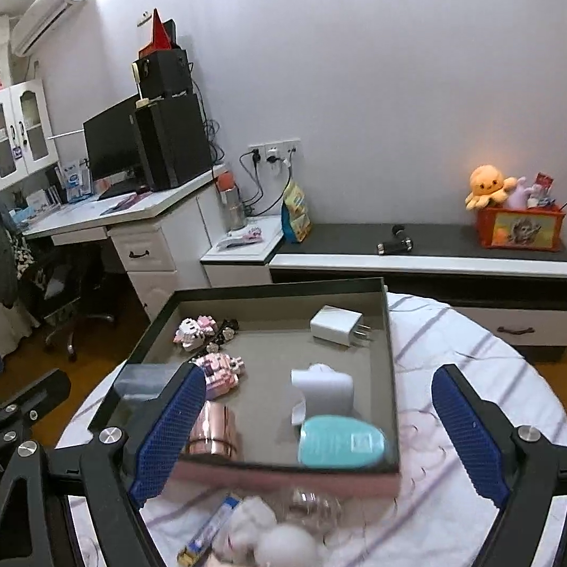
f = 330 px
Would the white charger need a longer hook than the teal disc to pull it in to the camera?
yes
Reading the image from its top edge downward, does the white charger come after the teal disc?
no
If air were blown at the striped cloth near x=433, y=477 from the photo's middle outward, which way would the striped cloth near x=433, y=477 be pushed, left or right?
right
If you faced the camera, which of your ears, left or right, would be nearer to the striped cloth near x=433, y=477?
left
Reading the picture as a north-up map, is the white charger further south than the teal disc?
no
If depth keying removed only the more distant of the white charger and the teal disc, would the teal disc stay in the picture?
yes
